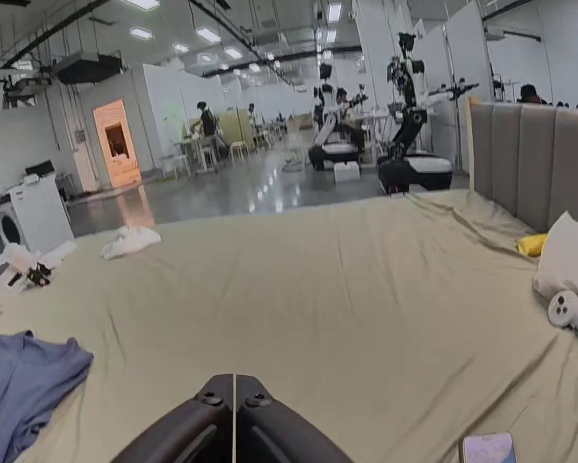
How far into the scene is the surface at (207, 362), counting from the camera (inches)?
18.0 in

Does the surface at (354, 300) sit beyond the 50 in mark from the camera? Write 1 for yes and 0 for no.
0

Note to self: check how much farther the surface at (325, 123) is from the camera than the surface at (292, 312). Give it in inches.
140.2 in

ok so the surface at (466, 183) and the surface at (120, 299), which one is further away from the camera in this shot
the surface at (466, 183)

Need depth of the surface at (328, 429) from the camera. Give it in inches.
12.8 in

